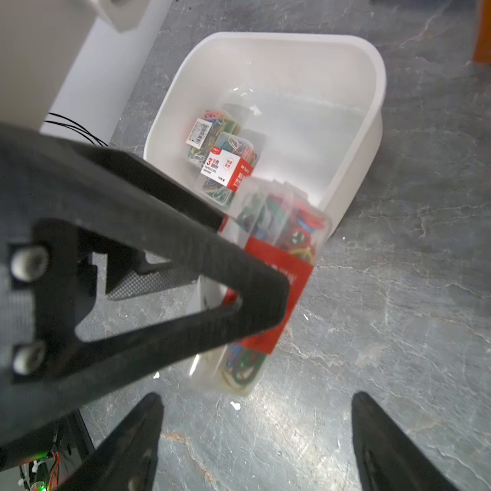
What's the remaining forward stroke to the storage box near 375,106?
approx. 134 millimetres
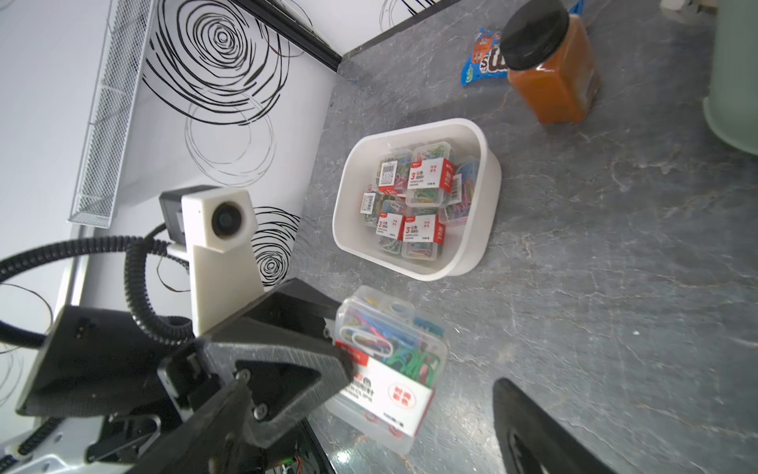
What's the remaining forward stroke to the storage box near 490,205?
approx. 194 millimetres
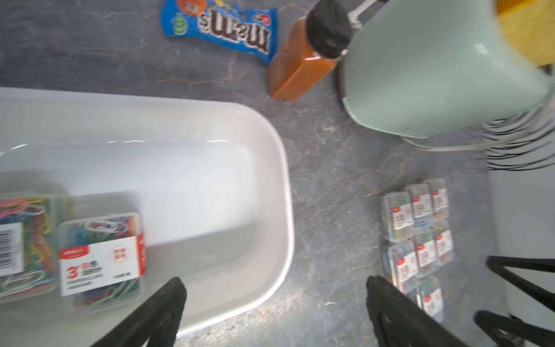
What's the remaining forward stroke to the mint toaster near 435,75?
approx. 154 millimetres
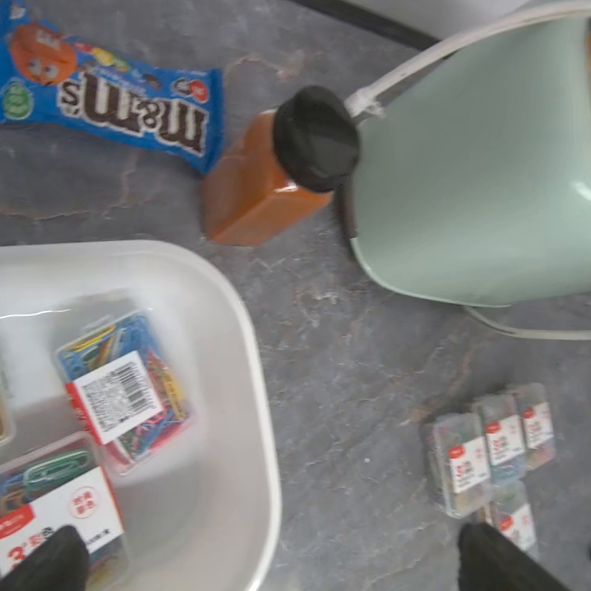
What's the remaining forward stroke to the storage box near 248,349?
approx. 104 millimetres
